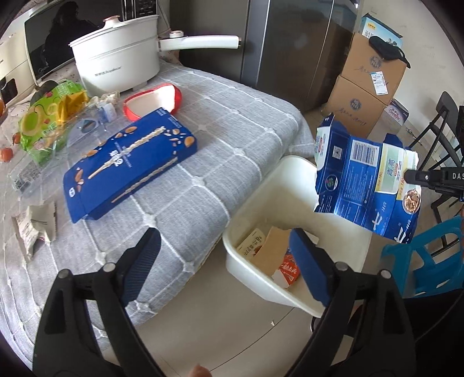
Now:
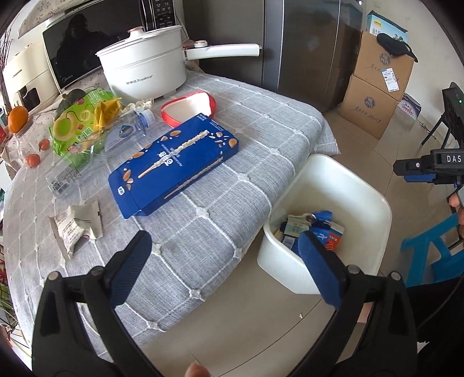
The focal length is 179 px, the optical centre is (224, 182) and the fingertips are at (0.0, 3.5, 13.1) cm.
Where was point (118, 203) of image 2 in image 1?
[68, 206]
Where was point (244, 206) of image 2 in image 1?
[195, 215]
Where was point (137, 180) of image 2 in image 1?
[87, 181]
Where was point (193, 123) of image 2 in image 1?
[150, 119]
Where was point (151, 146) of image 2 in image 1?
[105, 144]
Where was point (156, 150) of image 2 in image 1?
[109, 148]
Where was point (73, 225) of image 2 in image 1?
[30, 226]
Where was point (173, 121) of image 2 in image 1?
[133, 116]
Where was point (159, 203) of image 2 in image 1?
[107, 207]
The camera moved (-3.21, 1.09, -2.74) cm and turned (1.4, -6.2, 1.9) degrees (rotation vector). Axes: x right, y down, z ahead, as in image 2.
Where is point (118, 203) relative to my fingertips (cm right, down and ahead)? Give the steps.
In image 1: (68, 206)
Lens distortion: too large to triangulate
Depth ≈ 19.2 cm
Right of the camera ≈ -13.1 cm
Down from the camera ≈ 2.6 cm
Offset = (right, down, depth) - fingertips = (-13.1, 2.6, 19.2) - (0.0, 3.5, 13.1) = (-13.1, -0.9, 6.1) cm
Would closing now pinch that exact spot? no
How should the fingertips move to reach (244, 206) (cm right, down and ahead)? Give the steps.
In image 1: (195, 215)
Lens distortion: small
Corrected for the turn = (195, 215) rotated by (-1.4, 6.2, -1.9) degrees = (216, 220)
Parallax in x = 216 - 244 = -28 px
Pixels from centre = 216 - 224 = -8 px
Depth = (focal length × move right - pixels from centre × move ahead) / parallax = (179 × (-3.21) - (-8) × (-2.74)) / (-28) = (-574.59 - 21.92) / (-28) = -596.51 / (-28) = 21.3 cm
Right of the camera = (x - centre x) × depth / focal length = (244 - 224) × 21.3 / 179 = 2.4 cm
Down from the camera = (y - centre y) × depth / focal length = (206 - 182) × 21.3 / 179 = 2.9 cm
Offset = (right, down, depth) - fingertips = (2.4, 2.9, 21.3) - (0.0, 3.5, 13.1) = (2.4, -0.6, 8.2) cm
Would closing now pinch that exact spot? no
